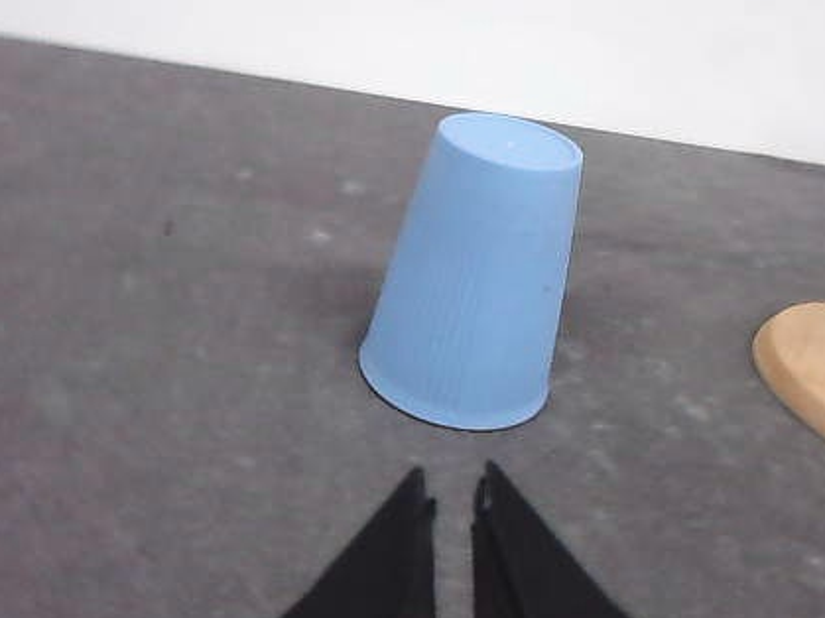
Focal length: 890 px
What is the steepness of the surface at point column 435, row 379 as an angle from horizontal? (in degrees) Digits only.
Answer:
88
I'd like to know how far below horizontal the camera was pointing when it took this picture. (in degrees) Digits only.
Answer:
30
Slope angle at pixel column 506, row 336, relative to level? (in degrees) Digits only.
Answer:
88
